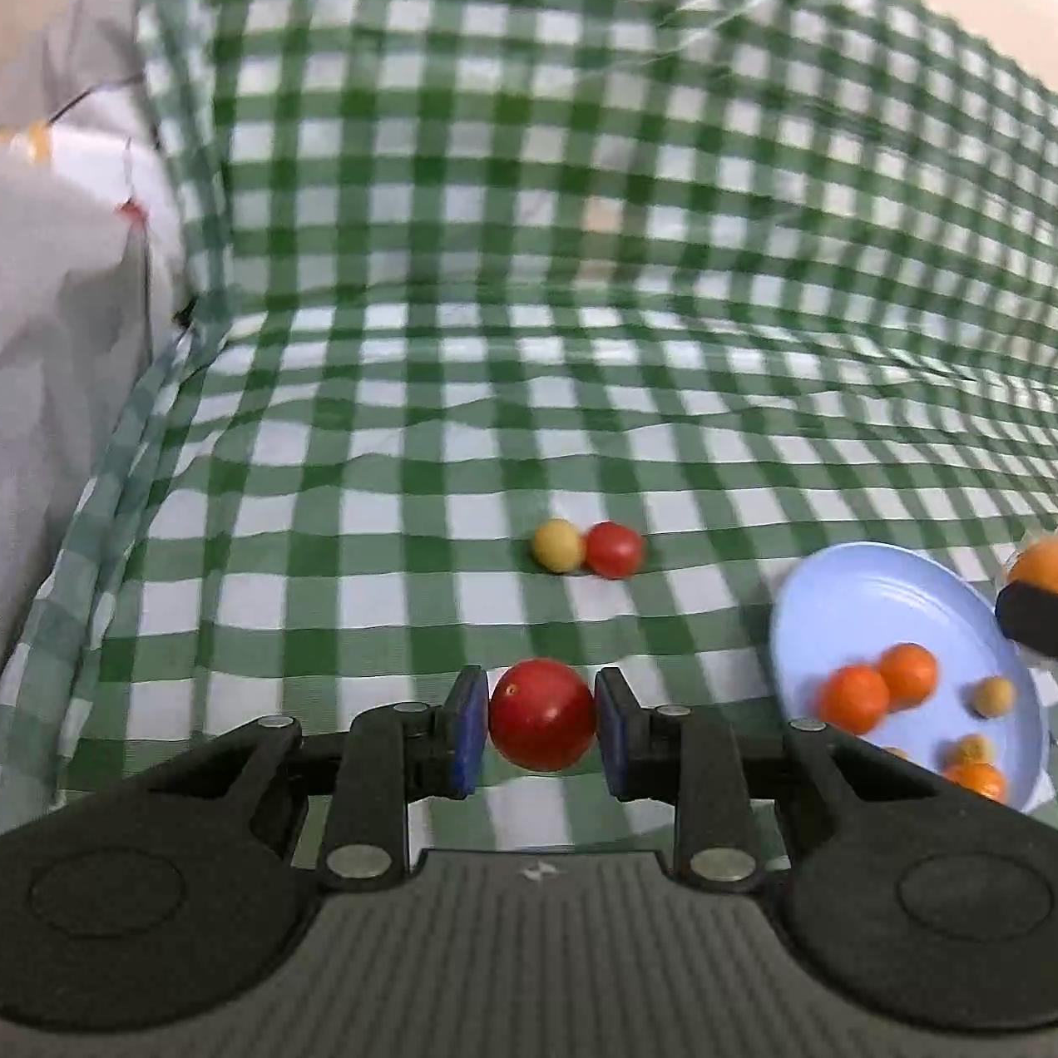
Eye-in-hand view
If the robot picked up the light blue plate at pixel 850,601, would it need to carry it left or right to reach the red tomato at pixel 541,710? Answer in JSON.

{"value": "left"}

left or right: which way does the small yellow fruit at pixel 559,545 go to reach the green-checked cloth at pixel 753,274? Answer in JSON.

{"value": "right"}

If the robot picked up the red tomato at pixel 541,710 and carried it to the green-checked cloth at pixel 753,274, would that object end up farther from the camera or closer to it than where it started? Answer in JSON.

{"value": "farther"}

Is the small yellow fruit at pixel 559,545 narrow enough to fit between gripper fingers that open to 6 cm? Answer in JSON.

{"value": true}

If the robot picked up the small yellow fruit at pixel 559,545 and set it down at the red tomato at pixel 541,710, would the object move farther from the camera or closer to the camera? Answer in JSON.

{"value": "closer"}

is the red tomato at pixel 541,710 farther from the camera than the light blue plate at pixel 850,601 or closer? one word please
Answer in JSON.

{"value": "closer"}

